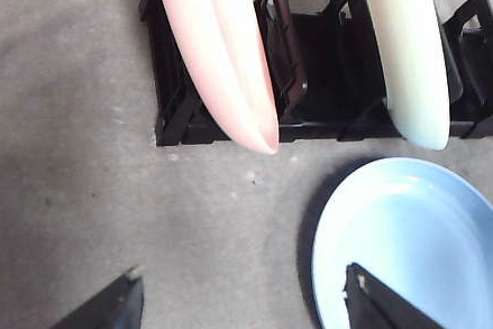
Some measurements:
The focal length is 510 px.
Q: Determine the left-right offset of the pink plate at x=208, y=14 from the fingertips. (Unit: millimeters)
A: left 19 millimeters
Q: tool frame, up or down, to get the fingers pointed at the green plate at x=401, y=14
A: up
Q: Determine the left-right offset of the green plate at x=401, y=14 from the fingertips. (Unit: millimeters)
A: right 88 millimeters
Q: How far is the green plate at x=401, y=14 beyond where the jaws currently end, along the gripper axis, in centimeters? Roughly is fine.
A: ~20 centimeters
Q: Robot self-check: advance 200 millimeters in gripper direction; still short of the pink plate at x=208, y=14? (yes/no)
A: no
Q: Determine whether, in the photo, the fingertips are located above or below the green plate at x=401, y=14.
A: below
